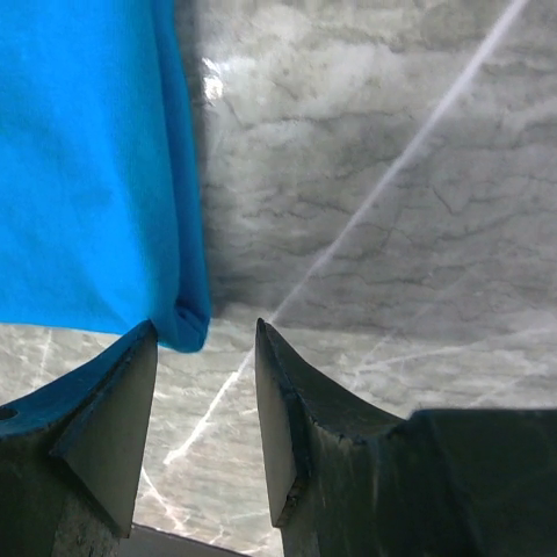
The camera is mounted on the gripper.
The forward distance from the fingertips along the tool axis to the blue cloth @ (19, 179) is 25 mm.
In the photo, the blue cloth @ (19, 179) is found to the left of the gripper.
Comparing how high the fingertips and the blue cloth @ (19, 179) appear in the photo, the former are lower.
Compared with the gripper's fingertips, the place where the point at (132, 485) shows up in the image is lower.
